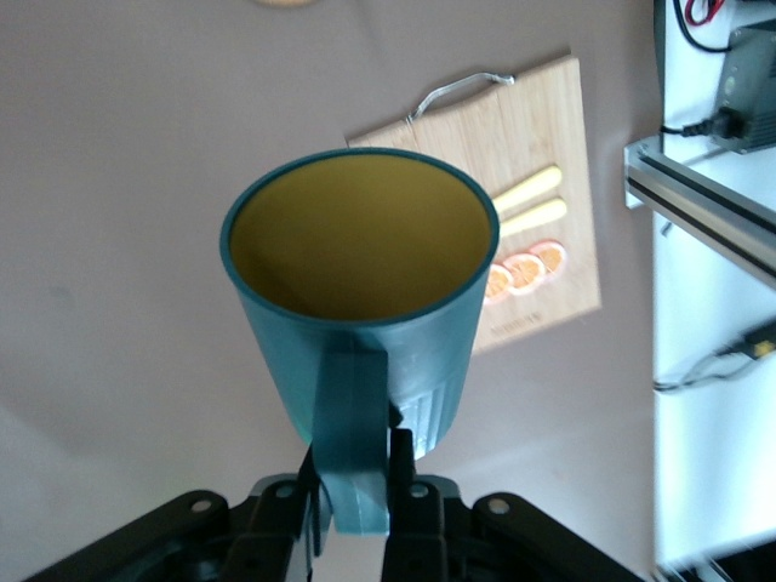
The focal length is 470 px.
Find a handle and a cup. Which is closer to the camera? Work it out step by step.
Handle: pixel (352, 397), depth: about 10.8 cm
Cup: pixel (359, 249), depth: about 17.6 cm
Comparison: 10.8 < 17.6
Answer: handle
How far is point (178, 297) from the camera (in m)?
0.545
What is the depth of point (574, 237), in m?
0.571
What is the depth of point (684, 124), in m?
0.526
